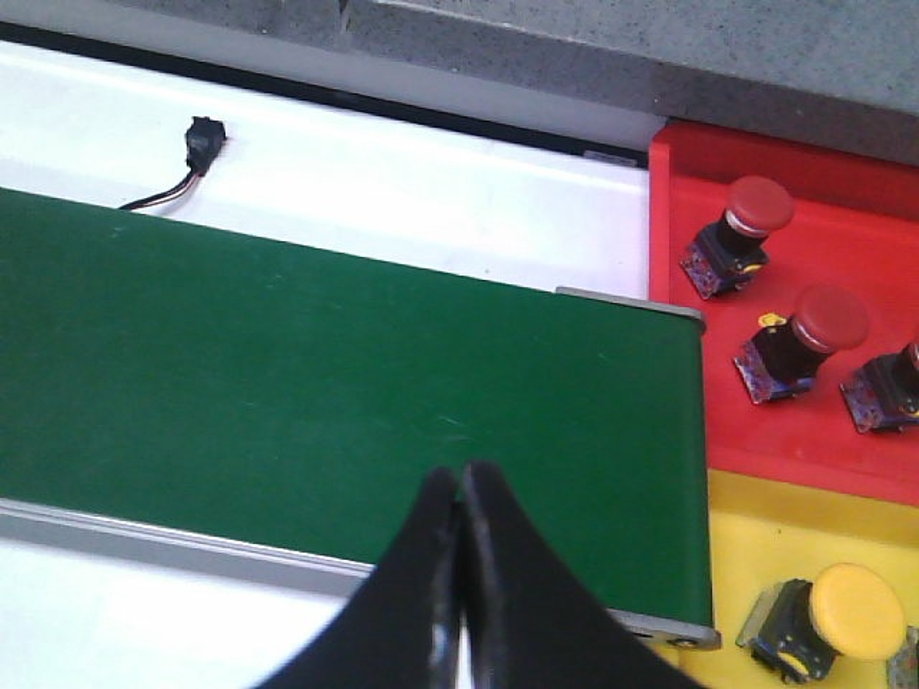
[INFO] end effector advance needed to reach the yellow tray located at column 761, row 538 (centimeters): 21.4
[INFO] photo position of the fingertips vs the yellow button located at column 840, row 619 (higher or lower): higher
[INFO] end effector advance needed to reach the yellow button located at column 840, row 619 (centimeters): 12.5
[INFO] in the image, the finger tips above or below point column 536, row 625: above
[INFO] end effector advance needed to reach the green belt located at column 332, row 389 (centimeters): 18.9
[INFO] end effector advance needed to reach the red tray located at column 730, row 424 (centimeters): 26.3
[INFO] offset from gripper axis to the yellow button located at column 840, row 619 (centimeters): right 14.7, down 13.4
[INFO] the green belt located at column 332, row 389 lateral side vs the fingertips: left
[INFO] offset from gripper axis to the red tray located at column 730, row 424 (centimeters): right 15.2, down 12.2
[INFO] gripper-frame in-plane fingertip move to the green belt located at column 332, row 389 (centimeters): left 6.0, down 6.6
